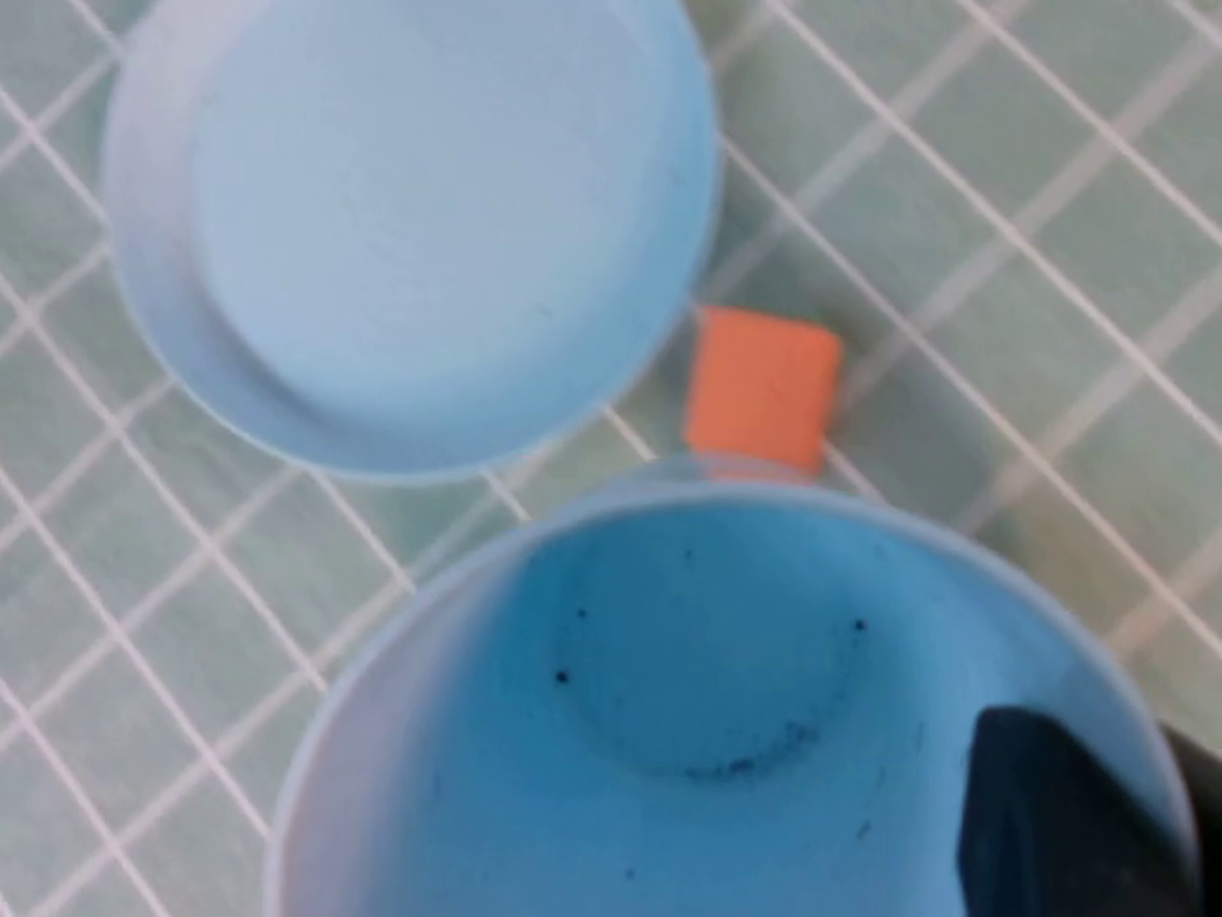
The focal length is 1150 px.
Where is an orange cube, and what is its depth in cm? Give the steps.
Pixel: (764, 386)
Edges: (691, 374), (833, 402)
Span in the image = sqrt((833 - 691)^2 + (402 - 374)^2) = 145 px
Actual span ≈ 4.0 cm
Distance from the camera = focal length * actual span / span in the image = 1150 * 4.0 / 145 = 31.7 cm
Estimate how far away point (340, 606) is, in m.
0.365
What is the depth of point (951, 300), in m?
0.355
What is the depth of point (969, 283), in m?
0.355
